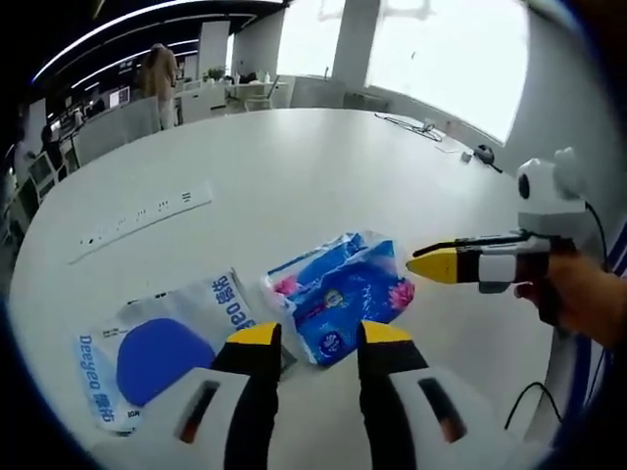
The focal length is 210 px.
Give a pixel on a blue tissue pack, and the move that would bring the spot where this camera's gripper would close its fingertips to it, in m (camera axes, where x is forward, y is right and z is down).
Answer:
[338, 294], offset (0.057, 0.020, 0.005)

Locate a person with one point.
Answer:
(157, 73)

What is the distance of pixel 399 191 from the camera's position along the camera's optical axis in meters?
0.37

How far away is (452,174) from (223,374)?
68.6 cm

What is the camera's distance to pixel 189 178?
1.037 ft

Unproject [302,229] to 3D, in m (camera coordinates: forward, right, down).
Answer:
(0.259, -0.021, -0.005)

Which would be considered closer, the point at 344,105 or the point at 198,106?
the point at 344,105

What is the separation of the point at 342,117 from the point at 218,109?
15.860 ft

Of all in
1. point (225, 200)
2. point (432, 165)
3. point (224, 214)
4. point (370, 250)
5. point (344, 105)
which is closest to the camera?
point (370, 250)

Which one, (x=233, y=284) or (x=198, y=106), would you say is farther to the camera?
(x=198, y=106)

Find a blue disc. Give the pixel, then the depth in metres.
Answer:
(162, 343), 0.116 metres

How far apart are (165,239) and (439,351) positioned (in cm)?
34.3

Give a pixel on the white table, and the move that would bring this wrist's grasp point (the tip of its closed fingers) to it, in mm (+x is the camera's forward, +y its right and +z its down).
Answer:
(294, 166), offset (257, -45, -178)

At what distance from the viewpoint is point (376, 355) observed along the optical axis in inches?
3.01

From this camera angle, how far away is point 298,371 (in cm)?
13.9

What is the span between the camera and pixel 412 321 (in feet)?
0.60

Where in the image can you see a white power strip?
(138, 213)

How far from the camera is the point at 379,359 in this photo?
73 mm

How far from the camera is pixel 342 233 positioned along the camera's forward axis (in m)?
0.26

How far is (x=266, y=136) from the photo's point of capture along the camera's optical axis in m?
0.50

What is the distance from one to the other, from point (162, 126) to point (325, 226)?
2.69 metres

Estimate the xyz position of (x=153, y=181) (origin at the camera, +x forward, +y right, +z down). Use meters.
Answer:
(0.300, -0.326, -0.102)
